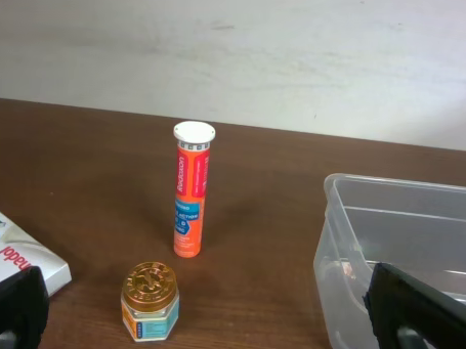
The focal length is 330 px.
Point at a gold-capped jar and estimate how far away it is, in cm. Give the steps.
Pixel: (150, 292)
Endpoints: (121, 301), (178, 301)
Size in the image = 178 − 121 = 57 px
Physical size ≈ 4.1 cm
Depth = focal length × physical size ÷ size in the image = 330 × 4.1 ÷ 57 = 23.7 cm
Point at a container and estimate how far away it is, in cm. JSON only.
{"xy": [193, 132], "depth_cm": 27.7}
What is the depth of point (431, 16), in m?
0.515
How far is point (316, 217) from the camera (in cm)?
40.9
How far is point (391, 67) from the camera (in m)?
0.557
